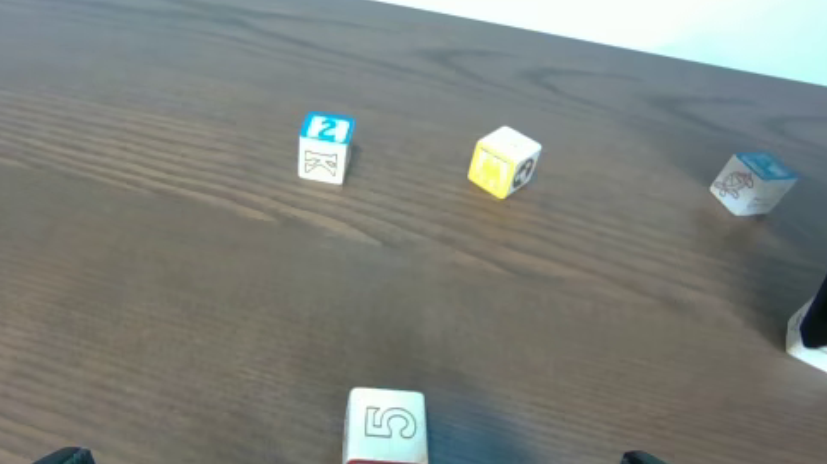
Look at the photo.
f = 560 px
Query: Check whether the cube located at column 754, row 180 measures more than 2.4 cm from side to side.
A: No
B: Yes
Result: B
Query: The yellow block located at column 492, row 168 and the cube located at column 754, row 180: distance?
A: 17.0 cm
B: 24.6 cm
Result: A
Query: At what distance from the camera does the yellow block appear?
A: 73.2 cm
B: 16.7 cm
C: 8.0 cm
D: 34.9 cm
Result: D
Query: Quick one: depth of the cube located at column 754, row 180?
A: 55.5 cm
B: 87.3 cm
C: 35.3 cm
Result: C
